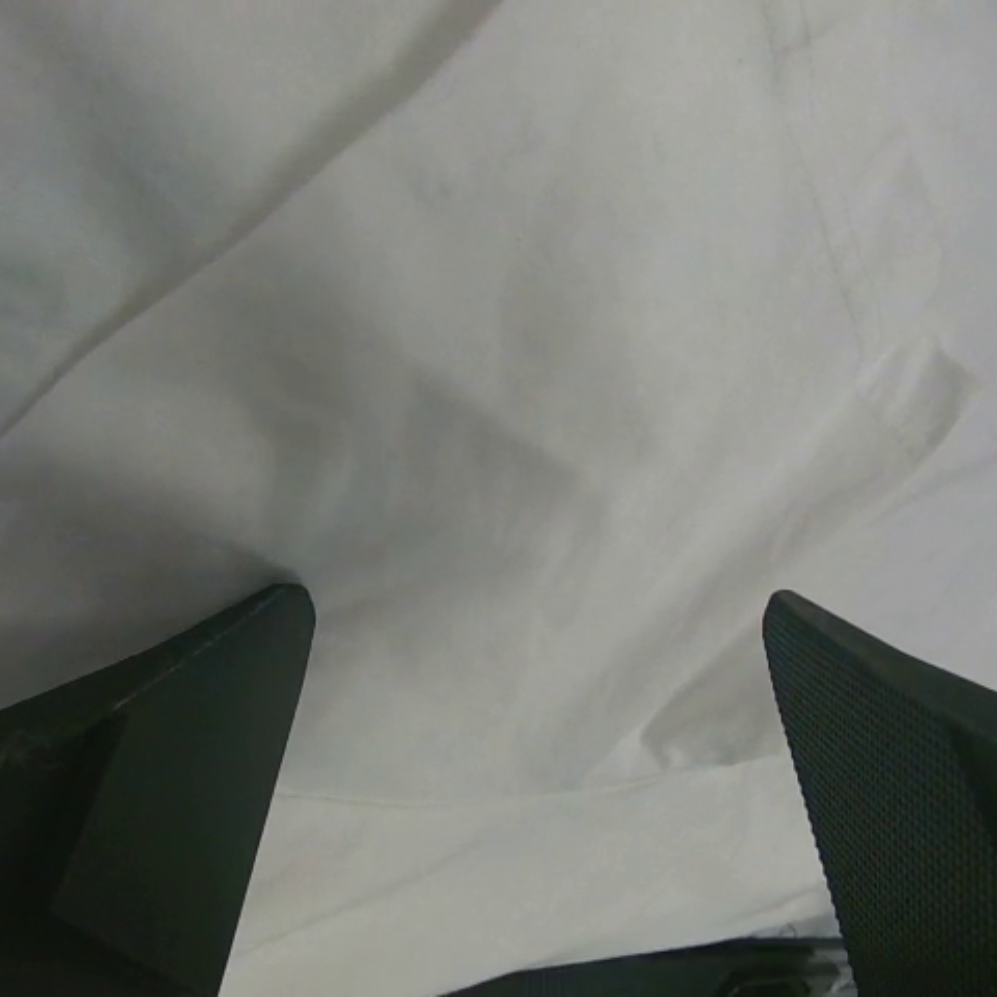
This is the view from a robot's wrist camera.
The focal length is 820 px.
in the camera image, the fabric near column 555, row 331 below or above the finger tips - above
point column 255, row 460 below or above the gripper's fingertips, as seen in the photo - above
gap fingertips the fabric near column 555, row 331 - 5 cm
